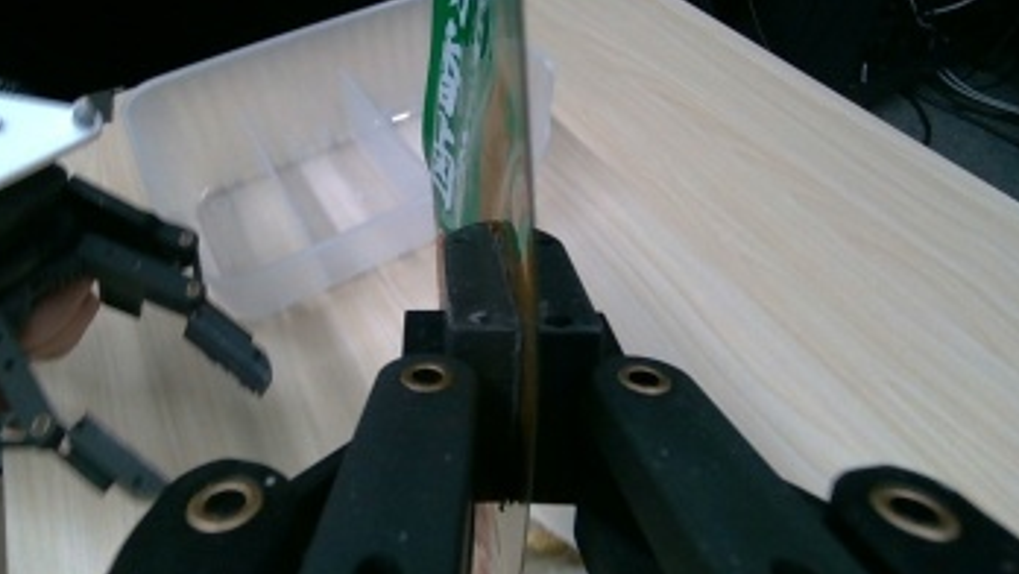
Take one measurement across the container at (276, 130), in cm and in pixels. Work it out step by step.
True size ≈ 16.3 cm
Opposite edges: (269, 41), (351, 276)
Size in pixels = √((351 - 269)² + (276 - 41)²) = 249 px
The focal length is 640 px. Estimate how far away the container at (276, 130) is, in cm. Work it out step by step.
Distance from the camera = focal length · true size / size in pixels = 640 · 16.3 / 249 = 41.9 cm
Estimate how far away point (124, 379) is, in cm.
35.5
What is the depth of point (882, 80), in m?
1.406
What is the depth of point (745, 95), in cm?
49.5
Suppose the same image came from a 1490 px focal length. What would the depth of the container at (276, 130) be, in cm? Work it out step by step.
Distance from the camera = focal length · true size / size in pixels = 1490 · 16.3 / 249 = 97.5 cm
